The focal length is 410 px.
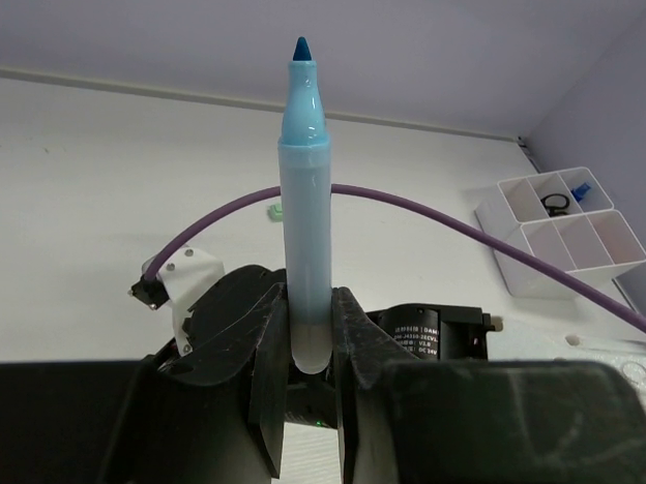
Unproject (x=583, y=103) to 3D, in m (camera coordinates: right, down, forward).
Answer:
(0.561, -0.297, 0.861)

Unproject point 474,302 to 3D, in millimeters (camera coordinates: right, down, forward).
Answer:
(227, 91, 600)

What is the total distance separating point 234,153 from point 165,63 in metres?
0.185

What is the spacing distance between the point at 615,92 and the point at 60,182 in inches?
38.64

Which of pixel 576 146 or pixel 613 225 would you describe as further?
pixel 576 146

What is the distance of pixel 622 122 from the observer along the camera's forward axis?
2.585 feet

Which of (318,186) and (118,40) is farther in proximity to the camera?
(118,40)

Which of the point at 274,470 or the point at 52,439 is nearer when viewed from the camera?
the point at 52,439

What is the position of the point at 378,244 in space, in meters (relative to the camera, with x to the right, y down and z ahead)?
(0.082, 0.004, 0.603)

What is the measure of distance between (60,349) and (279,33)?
20.91 inches

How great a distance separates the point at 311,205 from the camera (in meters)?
0.113

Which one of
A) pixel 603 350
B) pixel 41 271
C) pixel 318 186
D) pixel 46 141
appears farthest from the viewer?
pixel 46 141

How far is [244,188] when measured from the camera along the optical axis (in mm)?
581

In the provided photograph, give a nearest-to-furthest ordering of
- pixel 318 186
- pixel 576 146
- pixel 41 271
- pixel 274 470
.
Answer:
pixel 274 470 → pixel 318 186 → pixel 41 271 → pixel 576 146

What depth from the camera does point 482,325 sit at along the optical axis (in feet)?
0.740

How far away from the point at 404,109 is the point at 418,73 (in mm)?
82

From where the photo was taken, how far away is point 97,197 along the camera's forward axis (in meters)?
0.496

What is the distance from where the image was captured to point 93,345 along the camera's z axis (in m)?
0.396

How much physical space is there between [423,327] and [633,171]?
79.1 cm

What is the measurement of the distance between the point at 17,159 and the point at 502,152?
87.2 centimetres

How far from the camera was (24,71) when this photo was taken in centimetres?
58.7

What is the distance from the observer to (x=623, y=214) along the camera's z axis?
30.96 inches

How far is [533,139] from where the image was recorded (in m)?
0.977
